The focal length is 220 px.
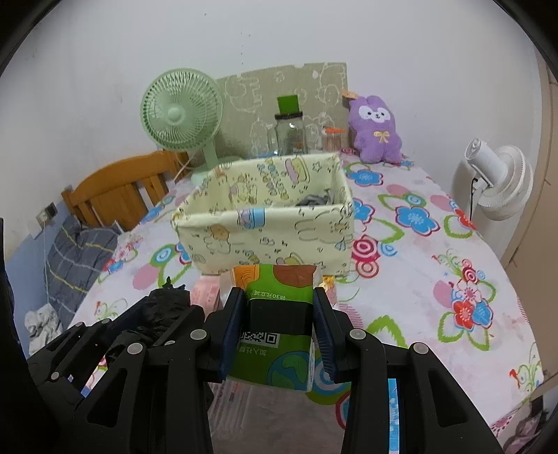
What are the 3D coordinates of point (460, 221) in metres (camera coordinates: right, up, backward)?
(0.322, 0.031, -0.276)

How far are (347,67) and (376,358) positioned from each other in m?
0.69

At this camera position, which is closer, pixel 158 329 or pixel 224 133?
pixel 158 329

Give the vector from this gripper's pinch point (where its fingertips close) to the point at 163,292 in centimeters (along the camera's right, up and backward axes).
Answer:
(-9.0, -0.5, -1.7)

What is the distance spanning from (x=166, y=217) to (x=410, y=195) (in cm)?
52.4

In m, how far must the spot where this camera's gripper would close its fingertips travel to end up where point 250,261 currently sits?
0.12

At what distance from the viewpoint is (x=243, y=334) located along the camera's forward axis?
10.4 centimetres

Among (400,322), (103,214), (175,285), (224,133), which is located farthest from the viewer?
(103,214)

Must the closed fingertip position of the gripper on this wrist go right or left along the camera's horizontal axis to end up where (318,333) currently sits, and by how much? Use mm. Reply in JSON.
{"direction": "right", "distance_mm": 18}

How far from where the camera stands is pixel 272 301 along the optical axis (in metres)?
0.10

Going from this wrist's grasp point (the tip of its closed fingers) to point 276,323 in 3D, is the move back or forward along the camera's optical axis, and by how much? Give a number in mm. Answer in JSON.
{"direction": "back", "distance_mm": 27}

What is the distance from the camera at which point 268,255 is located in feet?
0.77

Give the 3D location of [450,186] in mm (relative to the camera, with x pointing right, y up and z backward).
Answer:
(691, 210, -631)

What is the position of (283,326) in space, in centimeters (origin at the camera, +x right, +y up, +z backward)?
(0.3, -4.3, -10.1)

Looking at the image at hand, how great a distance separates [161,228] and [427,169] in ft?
2.79

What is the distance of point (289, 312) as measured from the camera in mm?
103

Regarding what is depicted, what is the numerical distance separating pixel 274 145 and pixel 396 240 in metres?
0.51

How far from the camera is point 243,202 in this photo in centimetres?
36.3

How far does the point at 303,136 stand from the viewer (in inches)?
19.50

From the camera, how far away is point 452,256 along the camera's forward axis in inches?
8.93

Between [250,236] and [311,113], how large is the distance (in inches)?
20.95

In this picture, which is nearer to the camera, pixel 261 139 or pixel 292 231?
pixel 292 231

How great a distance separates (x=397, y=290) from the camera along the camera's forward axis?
0.701ft

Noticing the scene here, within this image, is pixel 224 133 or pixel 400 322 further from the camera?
pixel 224 133

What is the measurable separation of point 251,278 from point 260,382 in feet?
0.19

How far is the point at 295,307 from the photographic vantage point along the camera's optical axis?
0.10 m

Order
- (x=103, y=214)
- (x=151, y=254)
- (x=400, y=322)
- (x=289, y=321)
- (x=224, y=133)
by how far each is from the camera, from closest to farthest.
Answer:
1. (x=289, y=321)
2. (x=400, y=322)
3. (x=151, y=254)
4. (x=224, y=133)
5. (x=103, y=214)
